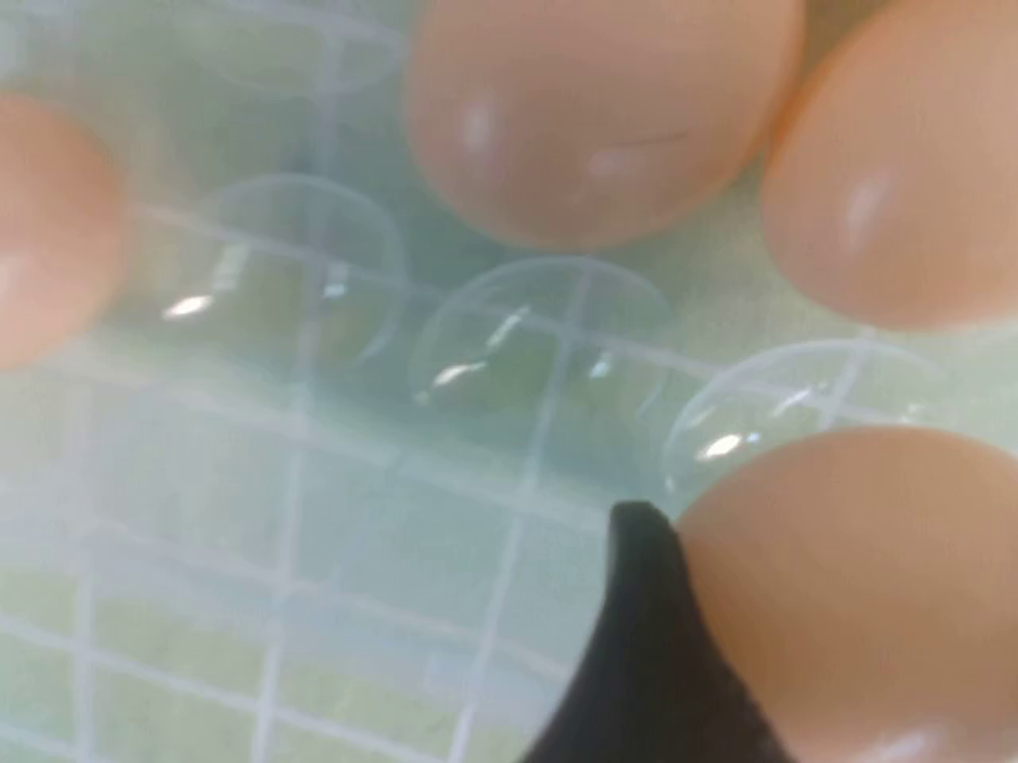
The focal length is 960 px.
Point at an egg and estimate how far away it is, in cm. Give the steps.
Position in the image: (575, 123)
Edges: (407, 124), (769, 124)
Size in pixels = 769 - 407 = 362 px
True size ≈ 4.5 cm
Depth = focal length × true size / size in pixels = 960 × 4.5 / 362 = 11.9 cm
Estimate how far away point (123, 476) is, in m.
0.217
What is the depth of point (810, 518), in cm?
10.6
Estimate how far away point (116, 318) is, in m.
0.196
